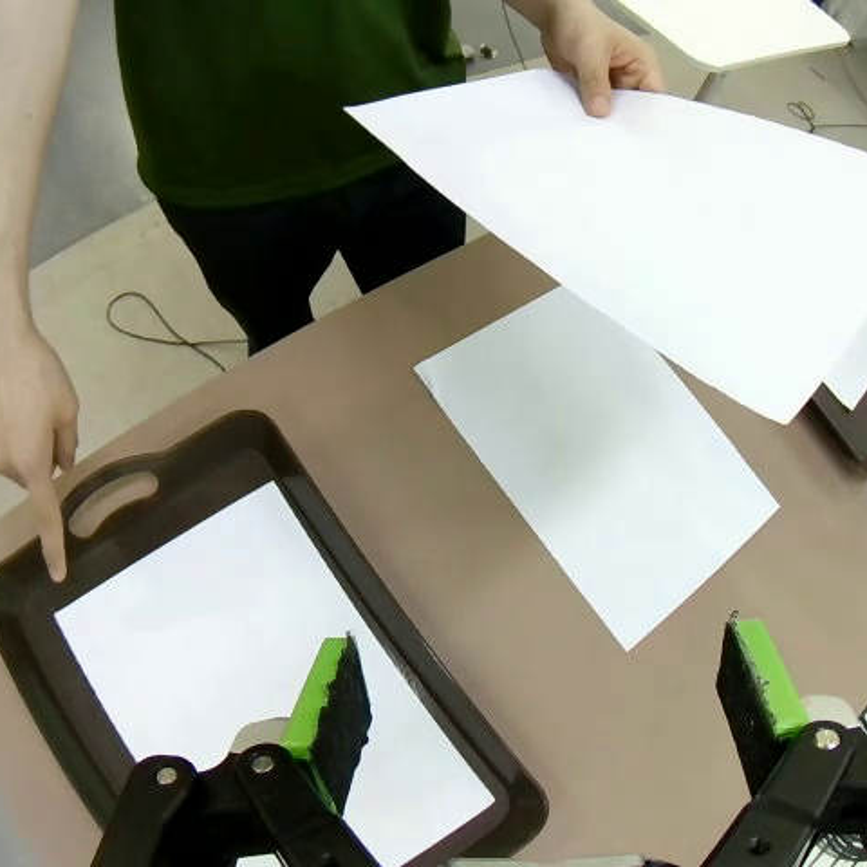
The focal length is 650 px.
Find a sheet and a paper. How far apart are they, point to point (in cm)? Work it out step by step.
Sheet: pixel (197, 642), depth ≈ 42.9 cm
Paper: pixel (604, 450), depth ≈ 56.4 cm
Offset in the image plane ≈ 34.3 cm
Depth offset = 56.4 - 42.9 = 13.5 cm
Total distance = sqrt(offset in the image plane^2 + depth offset^2) = sqrt(34.3^2 + 13.5^2) = 36.9 cm
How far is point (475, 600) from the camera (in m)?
0.494
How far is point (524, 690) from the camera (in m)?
0.477
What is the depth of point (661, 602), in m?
0.526
